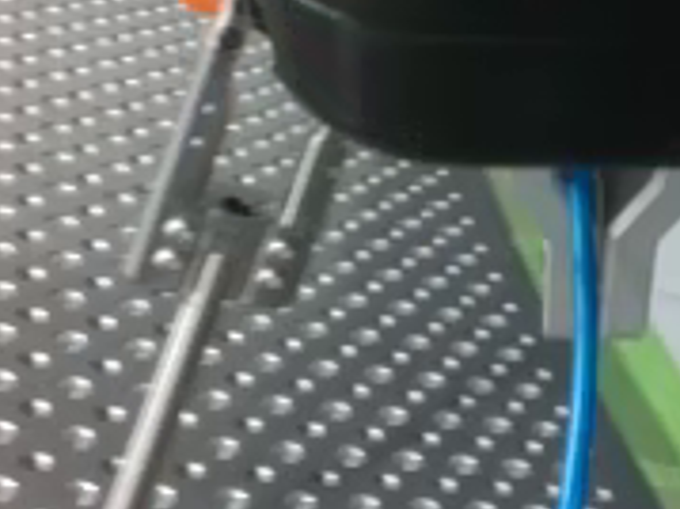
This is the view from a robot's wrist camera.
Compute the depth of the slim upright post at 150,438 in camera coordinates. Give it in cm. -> Approx. 25.0 cm
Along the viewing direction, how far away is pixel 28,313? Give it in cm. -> Approx. 36.8 cm
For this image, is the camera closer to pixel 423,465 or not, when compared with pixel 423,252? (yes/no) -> Yes
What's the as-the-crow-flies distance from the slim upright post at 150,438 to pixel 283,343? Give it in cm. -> Approx. 14.7 cm
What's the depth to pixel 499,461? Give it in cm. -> Approx. 38.0 cm
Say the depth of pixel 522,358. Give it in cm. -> Approx. 43.3 cm
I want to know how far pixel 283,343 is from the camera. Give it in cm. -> Approx. 39.6 cm
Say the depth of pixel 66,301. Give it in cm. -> Approx. 38.0 cm
